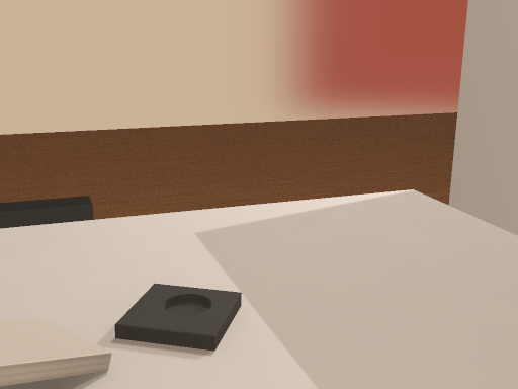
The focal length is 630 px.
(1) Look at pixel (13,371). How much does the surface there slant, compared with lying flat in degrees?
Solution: 90
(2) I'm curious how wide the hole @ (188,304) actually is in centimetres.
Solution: 3.1
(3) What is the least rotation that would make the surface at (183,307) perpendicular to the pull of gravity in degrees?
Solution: 2
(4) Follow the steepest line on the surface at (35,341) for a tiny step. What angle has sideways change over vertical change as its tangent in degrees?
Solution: 72
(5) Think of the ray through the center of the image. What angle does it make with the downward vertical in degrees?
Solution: 74
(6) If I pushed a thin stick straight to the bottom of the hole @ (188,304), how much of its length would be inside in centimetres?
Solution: 0.6
